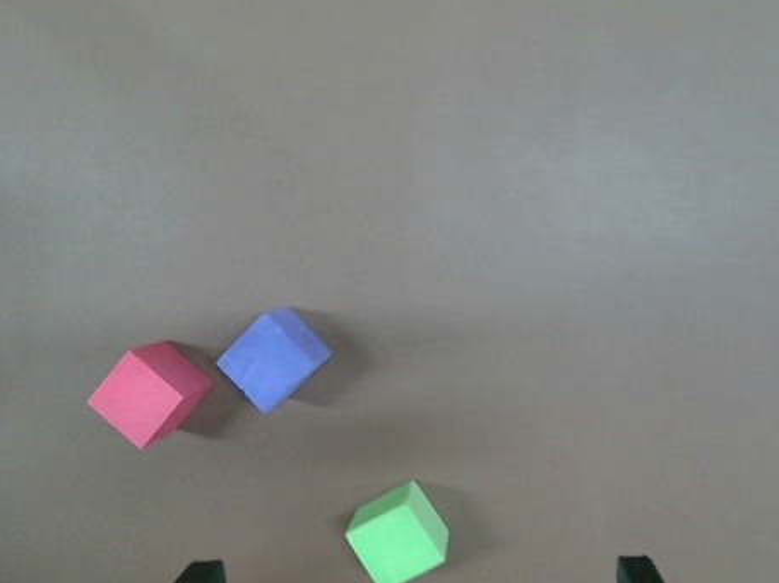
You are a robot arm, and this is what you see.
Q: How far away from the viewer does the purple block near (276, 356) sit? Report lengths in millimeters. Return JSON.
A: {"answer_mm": 529}
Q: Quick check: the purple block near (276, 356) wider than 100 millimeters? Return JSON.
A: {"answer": false}
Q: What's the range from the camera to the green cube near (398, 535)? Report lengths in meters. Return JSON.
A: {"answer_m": 0.541}
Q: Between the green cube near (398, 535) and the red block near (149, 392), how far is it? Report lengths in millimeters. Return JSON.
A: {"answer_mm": 232}
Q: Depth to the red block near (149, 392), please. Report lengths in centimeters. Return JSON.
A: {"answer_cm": 53.1}
